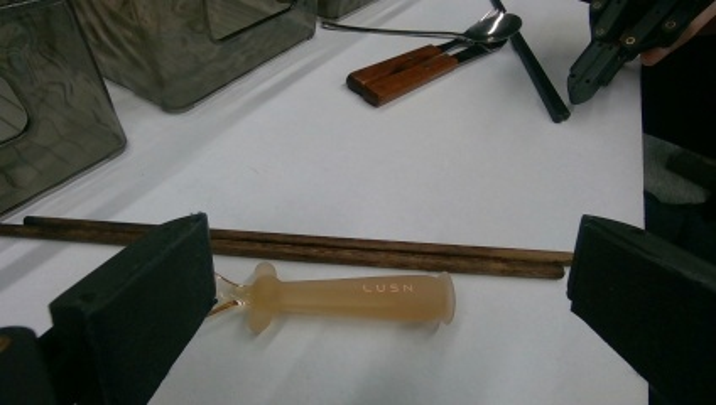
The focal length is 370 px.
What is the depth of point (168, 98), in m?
0.209
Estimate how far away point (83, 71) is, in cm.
15.5
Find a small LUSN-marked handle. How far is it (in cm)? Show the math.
Pixel: (352, 297)
Edge pixels: (246, 299), (452, 290)
Size in the image = sqrt((452 - 246)^2 + (299 - 290)^2) = 206 px
True size ≈ 8.0 cm
Depth = focal length * true size / size in the image = 370 * 8.0 / 206 = 14.4 cm
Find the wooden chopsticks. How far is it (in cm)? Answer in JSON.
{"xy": [338, 250], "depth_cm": 16.9}
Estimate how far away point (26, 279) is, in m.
0.142
